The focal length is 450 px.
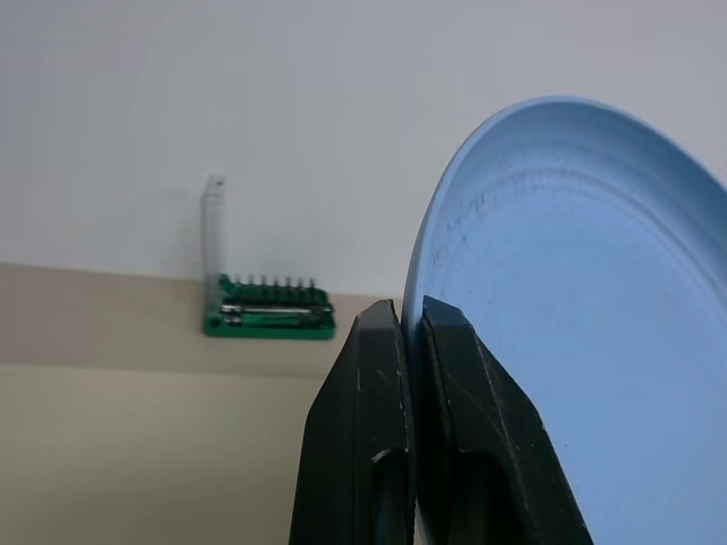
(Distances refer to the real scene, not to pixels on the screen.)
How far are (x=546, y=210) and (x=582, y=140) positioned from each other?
3.2 cm

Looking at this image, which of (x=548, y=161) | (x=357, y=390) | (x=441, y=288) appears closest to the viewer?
(x=357, y=390)

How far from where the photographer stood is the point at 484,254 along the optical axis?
13.3 centimetres

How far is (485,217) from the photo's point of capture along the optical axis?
0.14 m

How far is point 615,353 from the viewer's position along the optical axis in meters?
0.15

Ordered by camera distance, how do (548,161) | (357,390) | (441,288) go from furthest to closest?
1. (548,161)
2. (441,288)
3. (357,390)

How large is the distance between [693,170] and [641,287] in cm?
5.2

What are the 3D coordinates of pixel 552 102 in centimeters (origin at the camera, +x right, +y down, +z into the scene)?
(6.3, -5.7, 14.8)

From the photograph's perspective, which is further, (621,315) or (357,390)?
(621,315)

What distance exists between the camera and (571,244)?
0.16 meters

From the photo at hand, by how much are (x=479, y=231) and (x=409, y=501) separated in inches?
3.56

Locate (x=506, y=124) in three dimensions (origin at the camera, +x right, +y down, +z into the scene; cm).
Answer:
(4.5, -4.7, 14.1)

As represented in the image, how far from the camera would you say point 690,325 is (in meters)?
0.18

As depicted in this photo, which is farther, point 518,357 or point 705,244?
point 705,244

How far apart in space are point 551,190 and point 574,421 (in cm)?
7.8

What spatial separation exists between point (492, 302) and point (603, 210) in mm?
76

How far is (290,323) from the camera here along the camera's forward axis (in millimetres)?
529

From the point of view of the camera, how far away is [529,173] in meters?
0.15

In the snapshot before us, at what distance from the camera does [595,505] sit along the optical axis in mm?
119

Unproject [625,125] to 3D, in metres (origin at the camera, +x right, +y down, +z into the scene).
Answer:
(0.097, -0.055, 0.164)

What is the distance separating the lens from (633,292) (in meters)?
0.17

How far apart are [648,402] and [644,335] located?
0.086ft

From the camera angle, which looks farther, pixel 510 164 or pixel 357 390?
pixel 510 164
